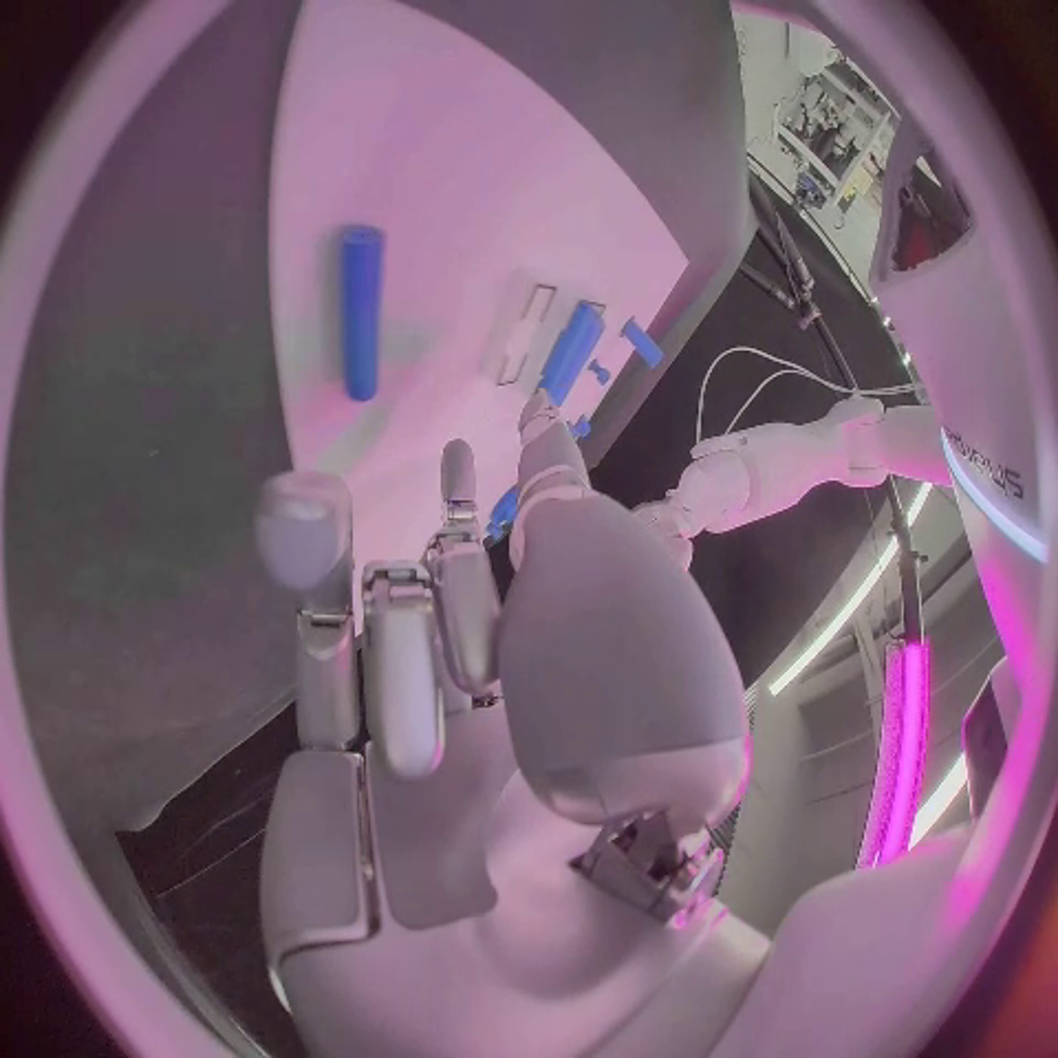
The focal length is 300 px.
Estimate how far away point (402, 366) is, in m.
0.12
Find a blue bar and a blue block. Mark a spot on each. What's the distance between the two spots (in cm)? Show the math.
Blue bar: at (360, 309), depth ≈ 7.3 cm
Blue block: at (569, 349), depth ≈ 16.8 cm
Difference across the image ≈ 8.6 cm
Depth difference = 16.8 - 7.3 = 9.5 cm
Straight-line distance = sqrt(difference across the image^2 + depth difference^2) = sqrt(8.6^2 + 9.5^2) = 12.8 cm
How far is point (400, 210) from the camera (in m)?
0.07
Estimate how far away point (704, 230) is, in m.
0.23
